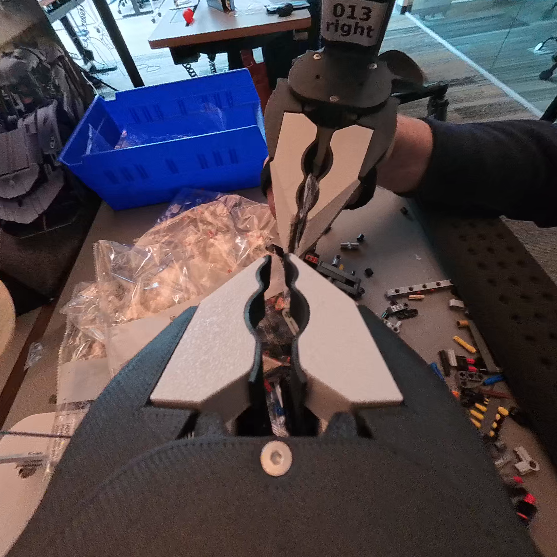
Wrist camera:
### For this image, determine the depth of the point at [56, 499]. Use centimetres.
4.6 cm.

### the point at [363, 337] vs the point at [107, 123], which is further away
The point at [107, 123].

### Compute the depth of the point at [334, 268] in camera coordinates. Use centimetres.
29.7 cm.

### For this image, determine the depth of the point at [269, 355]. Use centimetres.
24.7 cm.

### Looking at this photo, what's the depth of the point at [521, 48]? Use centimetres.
227.7 cm.

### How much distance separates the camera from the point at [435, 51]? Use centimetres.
243.5 cm.

